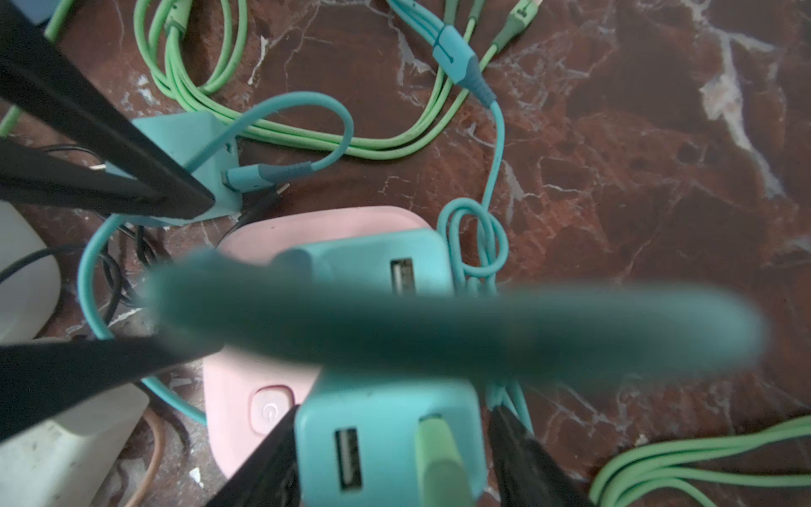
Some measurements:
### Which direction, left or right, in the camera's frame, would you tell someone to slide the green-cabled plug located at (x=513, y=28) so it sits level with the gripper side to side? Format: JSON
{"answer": "left"}

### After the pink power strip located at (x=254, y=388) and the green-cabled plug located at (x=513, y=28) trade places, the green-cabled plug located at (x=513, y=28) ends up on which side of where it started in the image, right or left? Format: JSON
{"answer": "left"}

